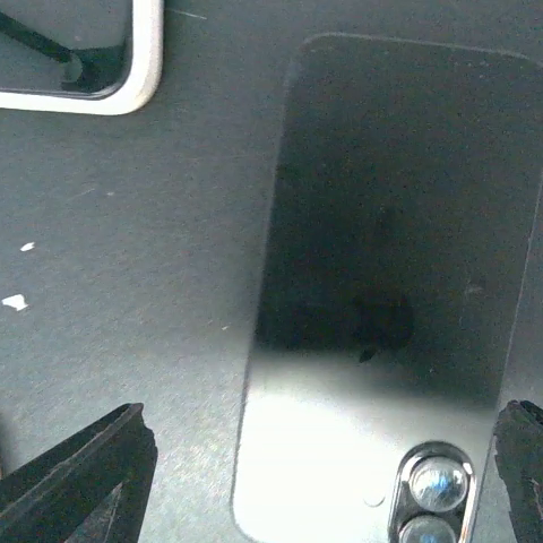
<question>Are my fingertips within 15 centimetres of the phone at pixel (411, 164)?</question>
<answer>yep</answer>
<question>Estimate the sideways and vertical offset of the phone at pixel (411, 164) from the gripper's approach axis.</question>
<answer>right 2.3 centimetres, then up 4.6 centimetres</answer>
